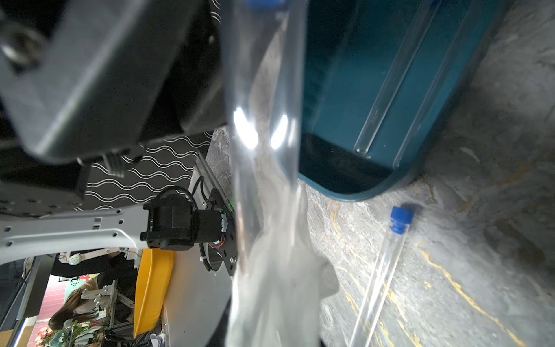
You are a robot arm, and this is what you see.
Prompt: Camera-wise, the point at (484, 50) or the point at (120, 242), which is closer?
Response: The point at (484, 50).

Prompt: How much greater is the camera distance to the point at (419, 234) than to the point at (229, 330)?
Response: 9.8 centimeters.

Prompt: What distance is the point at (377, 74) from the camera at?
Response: 20.4 centimeters.

